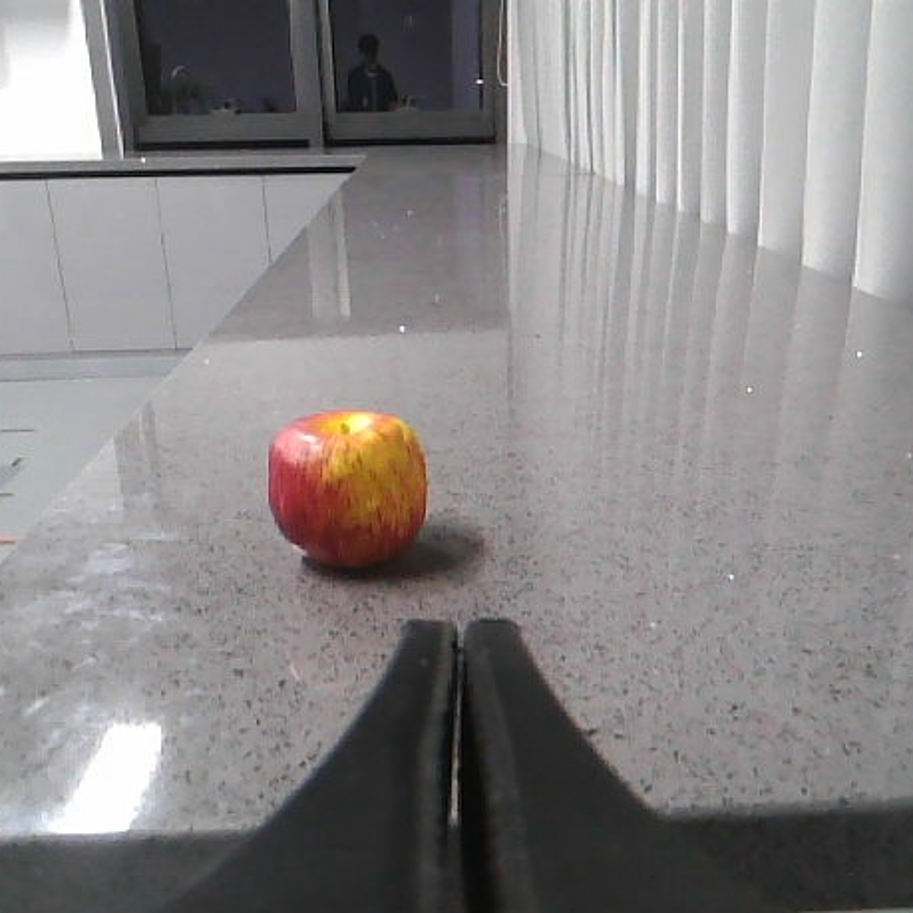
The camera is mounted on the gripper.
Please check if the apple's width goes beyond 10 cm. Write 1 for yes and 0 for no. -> 0
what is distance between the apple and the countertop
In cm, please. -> 16.3 cm
